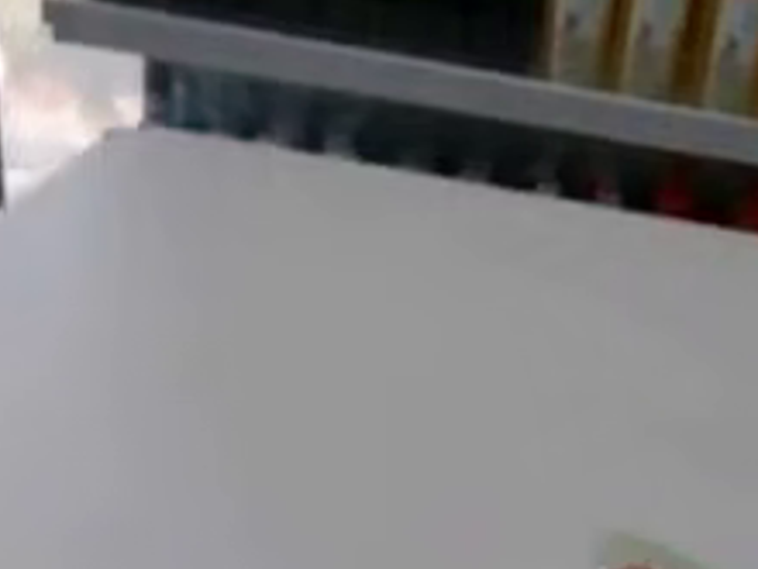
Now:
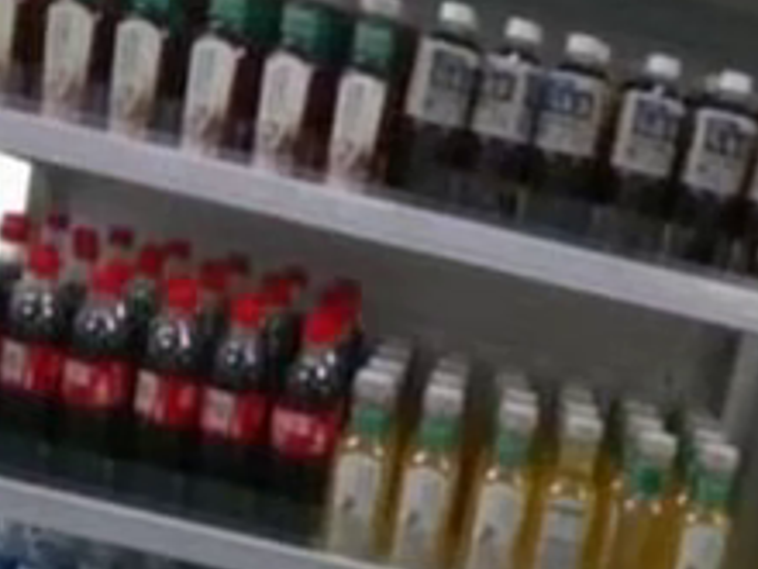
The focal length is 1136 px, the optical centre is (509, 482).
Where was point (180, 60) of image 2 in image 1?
out of view
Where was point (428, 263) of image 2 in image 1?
out of view
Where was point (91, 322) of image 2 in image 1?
out of view
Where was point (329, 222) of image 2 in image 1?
out of view
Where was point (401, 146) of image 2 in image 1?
out of view
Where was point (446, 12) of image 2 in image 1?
out of view
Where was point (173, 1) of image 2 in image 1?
out of view
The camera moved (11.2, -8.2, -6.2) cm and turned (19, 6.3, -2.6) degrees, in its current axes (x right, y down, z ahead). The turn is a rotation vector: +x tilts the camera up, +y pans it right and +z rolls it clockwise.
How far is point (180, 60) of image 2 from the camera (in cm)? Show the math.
Same point in image 1: out of view, so can't triangulate
Estimated depth ≈ 109.6 cm
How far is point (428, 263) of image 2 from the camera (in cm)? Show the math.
Same point in image 1: out of view, so can't triangulate
Estimated depth ≈ 138.3 cm
